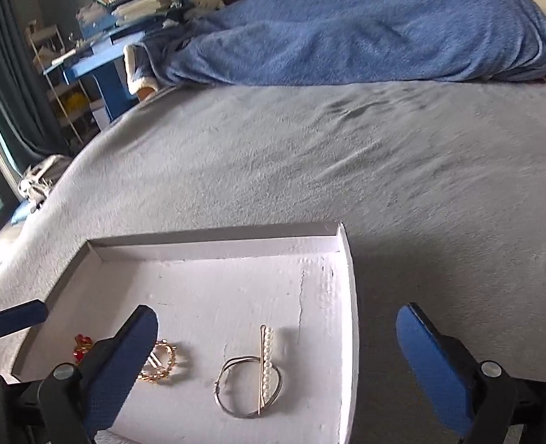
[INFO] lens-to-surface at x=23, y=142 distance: 1331 millimeters
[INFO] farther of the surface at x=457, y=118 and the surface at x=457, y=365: The surface at x=457, y=118
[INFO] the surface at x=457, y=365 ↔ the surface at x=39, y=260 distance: 500 millimeters
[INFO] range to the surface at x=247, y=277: 264 millimeters
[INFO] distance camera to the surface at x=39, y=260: 352 millimeters
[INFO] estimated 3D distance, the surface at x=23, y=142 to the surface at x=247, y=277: 1943 millimeters
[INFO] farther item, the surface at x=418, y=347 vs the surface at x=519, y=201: The surface at x=519, y=201
